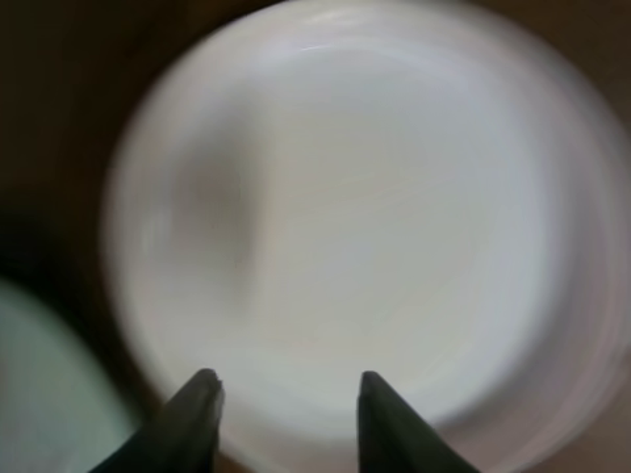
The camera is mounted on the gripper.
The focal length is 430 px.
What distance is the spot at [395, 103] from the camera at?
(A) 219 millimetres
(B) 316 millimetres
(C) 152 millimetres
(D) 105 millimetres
C
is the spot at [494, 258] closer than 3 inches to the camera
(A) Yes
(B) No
B
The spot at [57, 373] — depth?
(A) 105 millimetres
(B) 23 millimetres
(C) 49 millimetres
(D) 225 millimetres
D
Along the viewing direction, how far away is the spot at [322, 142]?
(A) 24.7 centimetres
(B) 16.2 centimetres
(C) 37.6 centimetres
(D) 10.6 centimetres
B
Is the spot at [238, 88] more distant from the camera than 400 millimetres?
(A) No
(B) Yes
A
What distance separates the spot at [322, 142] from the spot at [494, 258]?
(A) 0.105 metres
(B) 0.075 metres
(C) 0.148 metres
B
